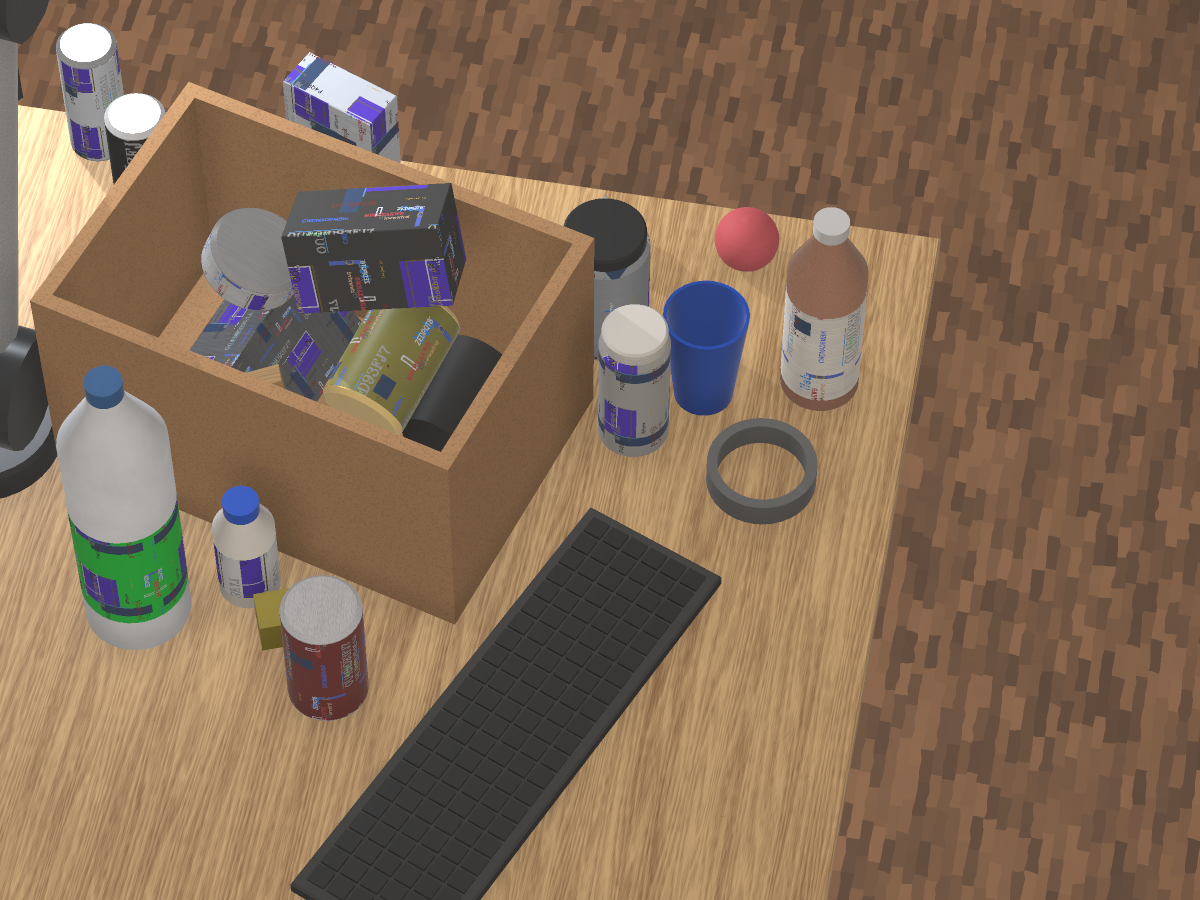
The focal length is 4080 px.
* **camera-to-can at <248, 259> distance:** 3.39 m.
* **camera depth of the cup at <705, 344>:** 3.51 m.
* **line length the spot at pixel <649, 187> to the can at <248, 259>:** 1.52 m.
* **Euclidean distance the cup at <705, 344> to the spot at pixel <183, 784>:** 0.60 m.
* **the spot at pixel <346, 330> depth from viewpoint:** 3.49 m.
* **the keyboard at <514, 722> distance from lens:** 3.31 m.
